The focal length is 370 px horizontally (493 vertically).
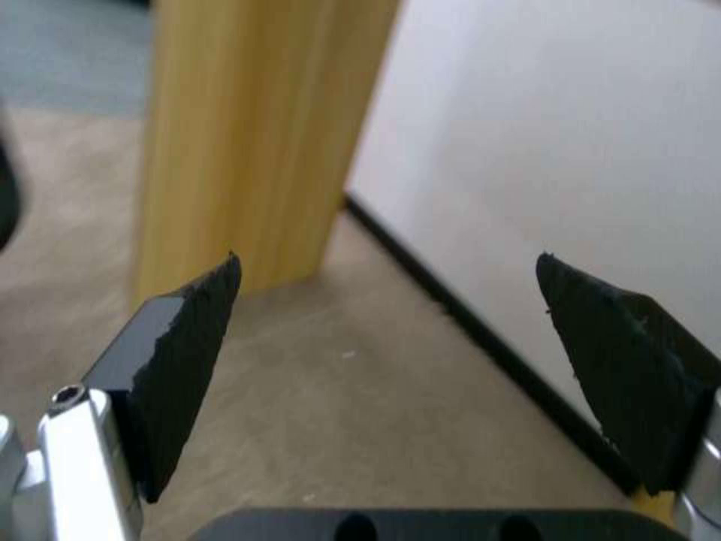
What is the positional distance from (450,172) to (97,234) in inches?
28.00

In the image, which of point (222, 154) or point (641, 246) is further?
point (641, 246)

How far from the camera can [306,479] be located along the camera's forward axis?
0.451m

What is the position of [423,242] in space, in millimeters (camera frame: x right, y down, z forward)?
(164, -51, 954)

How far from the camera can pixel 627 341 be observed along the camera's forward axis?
3.39 inches

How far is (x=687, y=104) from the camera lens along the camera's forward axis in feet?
1.938

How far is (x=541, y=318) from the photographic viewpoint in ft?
2.550

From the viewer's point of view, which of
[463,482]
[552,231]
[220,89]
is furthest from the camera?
[552,231]

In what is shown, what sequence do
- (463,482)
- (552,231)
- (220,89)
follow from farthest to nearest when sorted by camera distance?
(552,231) → (463,482) → (220,89)

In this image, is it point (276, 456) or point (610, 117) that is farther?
point (610, 117)

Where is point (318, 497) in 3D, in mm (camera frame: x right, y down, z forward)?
(-51, 208, 443)

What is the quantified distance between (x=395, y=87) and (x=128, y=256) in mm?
694

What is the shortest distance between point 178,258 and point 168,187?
83 mm

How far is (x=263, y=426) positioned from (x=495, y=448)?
1.338ft

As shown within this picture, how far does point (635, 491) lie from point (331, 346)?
62.2 cm

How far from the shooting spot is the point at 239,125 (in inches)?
18.54

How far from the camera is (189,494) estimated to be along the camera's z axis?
389 mm

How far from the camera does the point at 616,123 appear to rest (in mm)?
655

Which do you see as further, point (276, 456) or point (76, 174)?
point (76, 174)

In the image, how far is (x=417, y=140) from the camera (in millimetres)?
934

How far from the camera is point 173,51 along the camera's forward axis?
1.240 ft

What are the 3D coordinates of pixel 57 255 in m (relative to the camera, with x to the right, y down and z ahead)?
(-0.412, -0.013, 0.497)

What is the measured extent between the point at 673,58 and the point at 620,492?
1.966 ft
